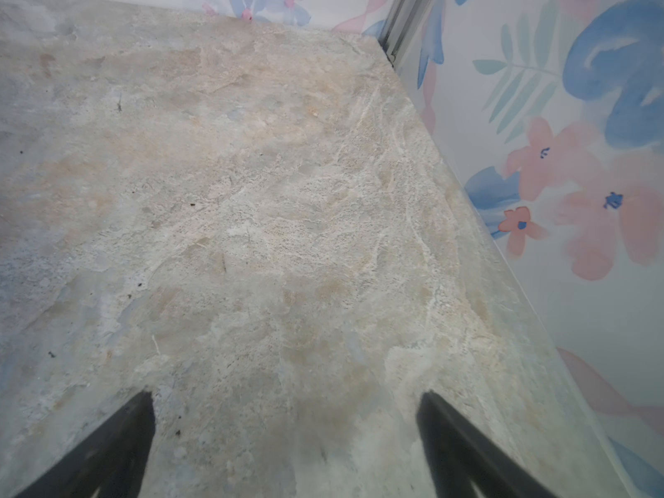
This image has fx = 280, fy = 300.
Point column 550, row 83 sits 0.292 m from the camera.
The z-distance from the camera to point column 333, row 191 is 0.243 m.
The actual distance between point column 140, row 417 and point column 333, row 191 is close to 0.200 m.
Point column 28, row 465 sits 0.107 m from the camera.
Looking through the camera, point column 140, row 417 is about 0.076 m away.
